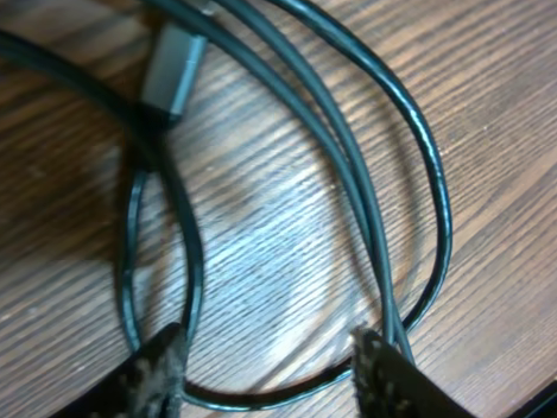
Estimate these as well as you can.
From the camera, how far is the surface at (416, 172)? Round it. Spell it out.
thirteen centimetres

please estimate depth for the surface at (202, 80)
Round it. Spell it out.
nine centimetres

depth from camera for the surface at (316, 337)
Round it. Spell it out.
fifteen centimetres

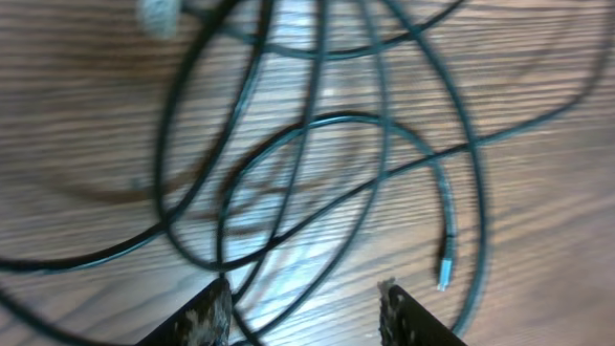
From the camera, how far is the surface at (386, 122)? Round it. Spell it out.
sixteen centimetres

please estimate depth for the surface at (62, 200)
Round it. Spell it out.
fourteen centimetres

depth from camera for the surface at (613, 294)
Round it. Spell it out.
twenty-seven centimetres

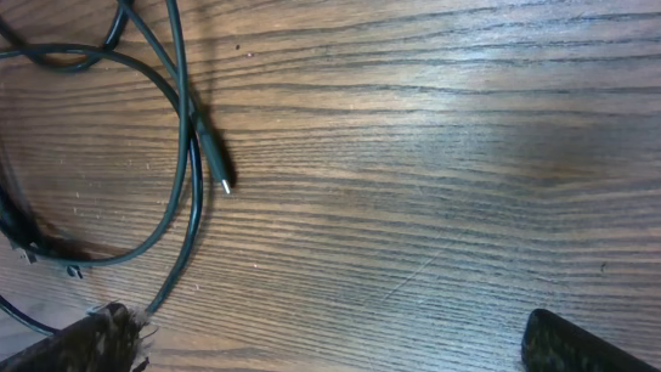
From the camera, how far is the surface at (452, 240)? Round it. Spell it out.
fifteen centimetres

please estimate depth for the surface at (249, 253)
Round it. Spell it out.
nineteen centimetres

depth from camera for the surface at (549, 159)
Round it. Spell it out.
thirteen centimetres

